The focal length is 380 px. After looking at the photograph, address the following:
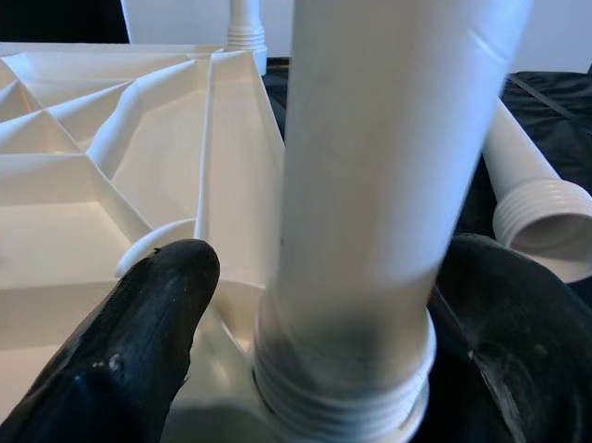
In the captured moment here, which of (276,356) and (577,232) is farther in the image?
(577,232)

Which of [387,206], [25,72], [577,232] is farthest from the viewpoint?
[25,72]

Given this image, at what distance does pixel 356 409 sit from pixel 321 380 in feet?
0.034

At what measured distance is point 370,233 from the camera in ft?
0.211

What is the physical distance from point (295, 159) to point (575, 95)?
0.539m

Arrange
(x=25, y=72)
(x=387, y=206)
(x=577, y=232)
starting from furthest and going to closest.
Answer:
(x=25, y=72) → (x=577, y=232) → (x=387, y=206)

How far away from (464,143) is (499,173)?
0.173m

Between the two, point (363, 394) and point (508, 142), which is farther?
point (508, 142)

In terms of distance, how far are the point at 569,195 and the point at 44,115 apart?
1.023 ft

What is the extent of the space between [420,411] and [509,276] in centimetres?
4.1

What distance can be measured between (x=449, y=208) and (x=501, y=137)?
199mm

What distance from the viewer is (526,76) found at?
1.732 feet

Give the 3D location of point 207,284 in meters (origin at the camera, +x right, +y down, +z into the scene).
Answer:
(-0.021, 0.015, 0.088)

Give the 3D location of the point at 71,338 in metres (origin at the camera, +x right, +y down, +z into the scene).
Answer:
(-0.037, 0.019, 0.061)

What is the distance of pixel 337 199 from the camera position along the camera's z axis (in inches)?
2.46

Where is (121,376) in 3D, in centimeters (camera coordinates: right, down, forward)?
(-2.7, 2.4, 5.7)

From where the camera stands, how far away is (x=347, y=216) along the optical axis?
6.3 centimetres

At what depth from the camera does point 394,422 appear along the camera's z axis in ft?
0.276

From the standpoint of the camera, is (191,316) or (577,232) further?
(577,232)

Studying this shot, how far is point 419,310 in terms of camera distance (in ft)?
0.257

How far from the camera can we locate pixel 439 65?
53 millimetres

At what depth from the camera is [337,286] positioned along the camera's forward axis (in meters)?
0.069

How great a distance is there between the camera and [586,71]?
56.8cm
